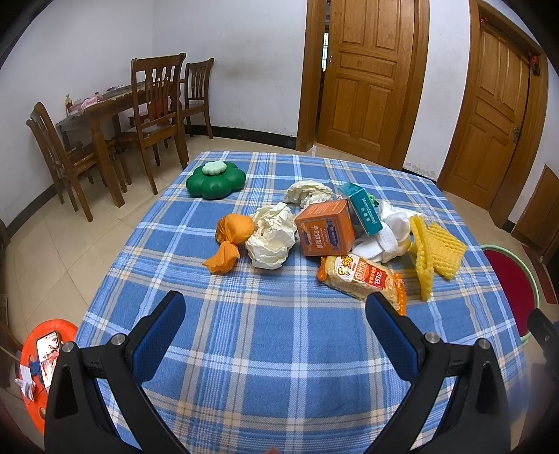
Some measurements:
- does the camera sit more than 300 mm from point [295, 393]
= No
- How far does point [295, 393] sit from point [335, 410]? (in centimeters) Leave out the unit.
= 3.6
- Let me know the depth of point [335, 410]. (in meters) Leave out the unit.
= 0.119
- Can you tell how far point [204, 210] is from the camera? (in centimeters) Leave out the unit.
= 29.3
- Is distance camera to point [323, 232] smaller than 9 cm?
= No
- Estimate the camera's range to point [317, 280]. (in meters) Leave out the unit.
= 0.215
